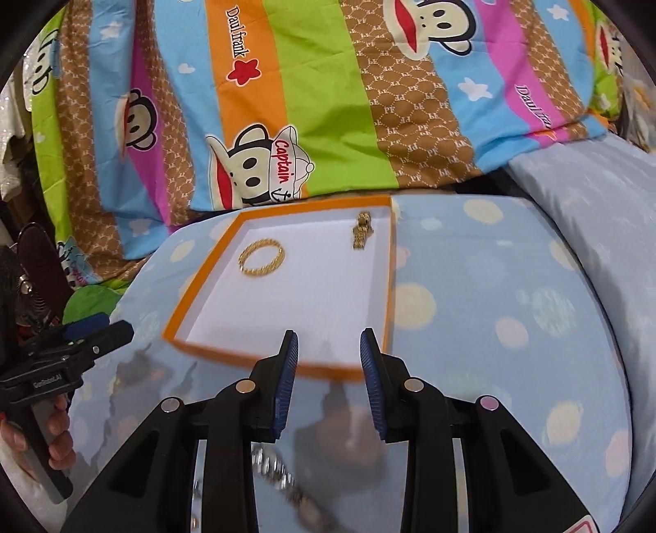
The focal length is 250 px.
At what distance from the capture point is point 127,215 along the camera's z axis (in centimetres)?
48.3

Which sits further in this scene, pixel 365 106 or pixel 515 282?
pixel 365 106

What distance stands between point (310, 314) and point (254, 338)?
0.189ft

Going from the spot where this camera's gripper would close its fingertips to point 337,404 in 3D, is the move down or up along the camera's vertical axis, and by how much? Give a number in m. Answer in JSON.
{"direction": "down", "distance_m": 0.055}

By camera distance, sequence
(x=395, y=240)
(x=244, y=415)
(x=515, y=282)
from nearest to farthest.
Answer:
(x=244, y=415), (x=515, y=282), (x=395, y=240)

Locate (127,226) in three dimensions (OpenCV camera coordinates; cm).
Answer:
(-52.5, -13.0, 49.8)

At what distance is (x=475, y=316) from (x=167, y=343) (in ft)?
1.041

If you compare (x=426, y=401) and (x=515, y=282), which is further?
(x=515, y=282)

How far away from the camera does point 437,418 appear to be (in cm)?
5.9

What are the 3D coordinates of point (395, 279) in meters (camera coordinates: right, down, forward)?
(0.061, 0.003, 0.232)

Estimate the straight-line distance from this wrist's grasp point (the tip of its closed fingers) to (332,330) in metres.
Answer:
0.084

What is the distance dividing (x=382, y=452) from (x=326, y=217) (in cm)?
26.8

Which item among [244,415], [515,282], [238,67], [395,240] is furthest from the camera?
[238,67]

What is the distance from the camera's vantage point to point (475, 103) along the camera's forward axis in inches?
12.44

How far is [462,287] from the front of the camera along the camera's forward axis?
0.205m

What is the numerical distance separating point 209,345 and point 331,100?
1.367 feet

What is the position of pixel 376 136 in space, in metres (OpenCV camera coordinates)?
(0.082, -0.240, 0.385)

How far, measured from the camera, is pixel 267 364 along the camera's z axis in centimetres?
9.2

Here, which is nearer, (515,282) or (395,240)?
(515,282)

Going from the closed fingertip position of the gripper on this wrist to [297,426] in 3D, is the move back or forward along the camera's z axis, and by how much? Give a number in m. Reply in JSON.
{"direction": "forward", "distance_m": 0.029}

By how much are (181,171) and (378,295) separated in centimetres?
54.3

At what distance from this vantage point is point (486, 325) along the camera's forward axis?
173 millimetres

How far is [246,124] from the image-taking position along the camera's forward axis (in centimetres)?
40.3

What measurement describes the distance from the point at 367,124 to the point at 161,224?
555mm

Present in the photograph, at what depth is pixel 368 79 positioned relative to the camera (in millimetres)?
347

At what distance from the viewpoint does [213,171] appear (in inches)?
17.68

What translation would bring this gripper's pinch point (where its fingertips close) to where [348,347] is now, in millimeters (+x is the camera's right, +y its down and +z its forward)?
(14, 21, 68)
